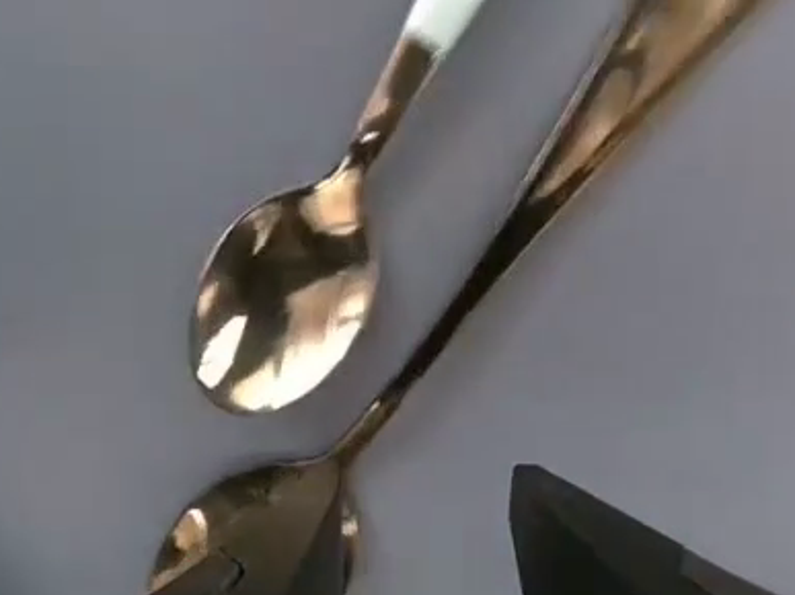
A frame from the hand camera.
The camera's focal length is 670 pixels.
If a reach ended at the pale handle at pixel <438, 31> instead of the light-handled spoon at pixel <672, 29>, which way must the arm go to fix it, left or right?
=> right
Suppose a toss meant for the light-handled spoon at pixel <672, 29> hit the pale handle at pixel <438, 31> instead. Did it go wide to the left or right of the target, as seen by the camera?
=> left
